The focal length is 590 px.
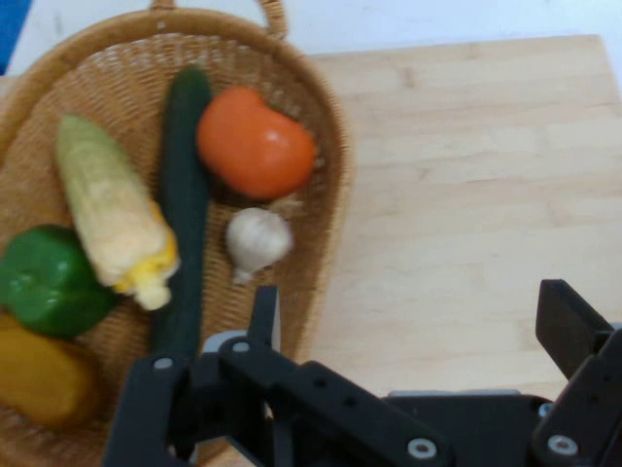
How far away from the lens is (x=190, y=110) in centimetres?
47.1

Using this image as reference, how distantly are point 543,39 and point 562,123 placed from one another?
0.093 metres

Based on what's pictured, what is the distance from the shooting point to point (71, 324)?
0.403 m

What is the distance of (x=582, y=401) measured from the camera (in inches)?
4.19

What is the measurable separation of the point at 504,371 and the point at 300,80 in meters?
0.275

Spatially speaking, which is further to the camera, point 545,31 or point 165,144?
point 545,31

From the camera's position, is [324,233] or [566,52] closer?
[324,233]

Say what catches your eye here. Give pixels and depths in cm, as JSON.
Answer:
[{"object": "cutting board", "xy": [477, 195], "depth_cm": 49.8}]

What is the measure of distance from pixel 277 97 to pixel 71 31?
222 mm

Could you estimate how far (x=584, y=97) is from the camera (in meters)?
0.536

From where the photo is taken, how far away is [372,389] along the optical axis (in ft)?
1.436

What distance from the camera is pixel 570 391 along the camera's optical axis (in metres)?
0.110

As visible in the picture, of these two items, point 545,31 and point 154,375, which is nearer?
point 154,375

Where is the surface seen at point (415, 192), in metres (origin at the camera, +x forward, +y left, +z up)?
(0.498, -0.088, 0.034)

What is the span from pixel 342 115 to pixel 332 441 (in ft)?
1.163

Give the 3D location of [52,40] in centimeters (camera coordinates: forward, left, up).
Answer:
(56.0, 24.4, 18.2)

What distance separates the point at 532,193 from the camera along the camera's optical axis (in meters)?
0.499

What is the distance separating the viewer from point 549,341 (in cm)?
17.6
